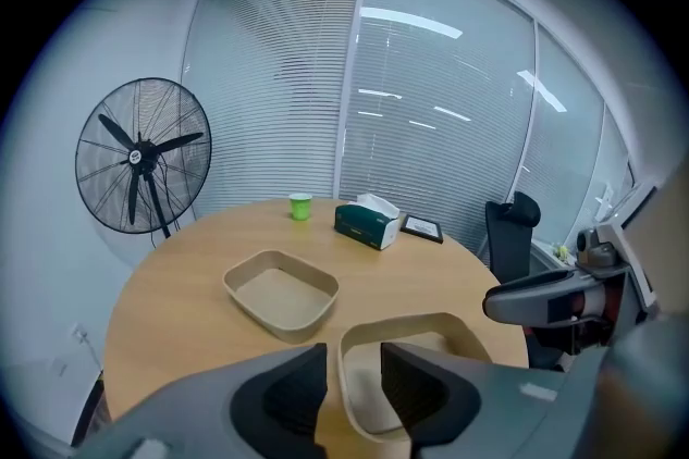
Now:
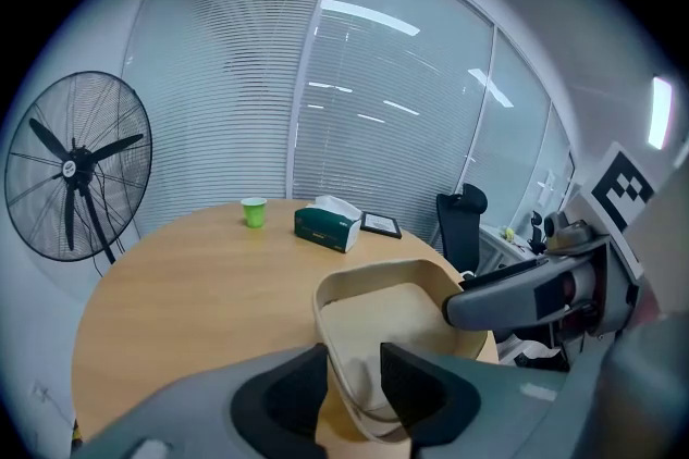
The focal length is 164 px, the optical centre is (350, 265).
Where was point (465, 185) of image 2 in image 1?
[516, 193]
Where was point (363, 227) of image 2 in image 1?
[403, 229]
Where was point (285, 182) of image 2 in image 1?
[333, 183]
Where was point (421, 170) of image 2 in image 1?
[471, 176]
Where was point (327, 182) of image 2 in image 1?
[374, 185]
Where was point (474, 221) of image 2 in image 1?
[525, 234]
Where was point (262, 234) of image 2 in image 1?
[305, 227]
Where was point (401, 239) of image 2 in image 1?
[442, 244]
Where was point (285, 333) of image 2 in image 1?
[306, 313]
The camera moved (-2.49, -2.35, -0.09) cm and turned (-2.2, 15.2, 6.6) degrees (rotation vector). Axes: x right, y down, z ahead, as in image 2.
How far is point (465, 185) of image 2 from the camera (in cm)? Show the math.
In image 1: (516, 193)
Lens distortion: too large to triangulate
Depth by eye ≈ 78.6 cm
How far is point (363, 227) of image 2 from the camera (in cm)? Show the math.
In image 1: (403, 229)
Lens distortion: small
Without the rotation = (403, 229) rotated by (2.2, -15.2, -6.6) degrees = (354, 221)
Parallax in x = 354 − 363 = -9 px, too small to triangulate
Depth by eye ≈ 56.4 cm
